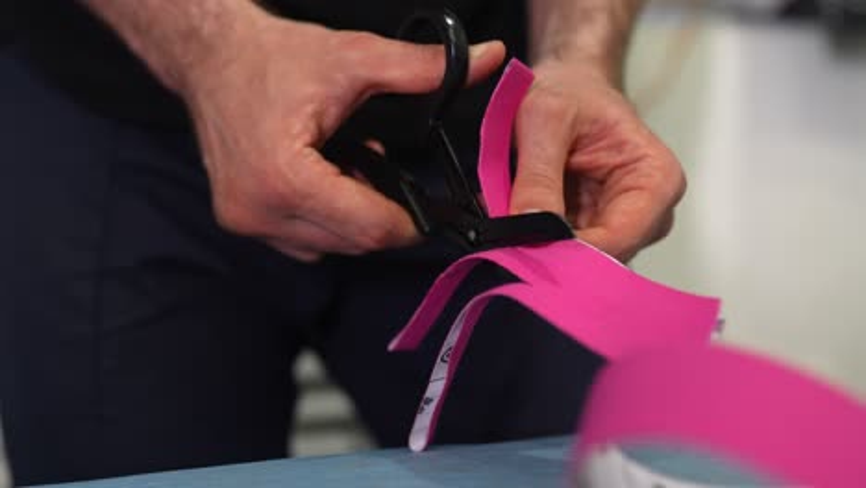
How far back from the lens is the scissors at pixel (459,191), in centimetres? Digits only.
68.3
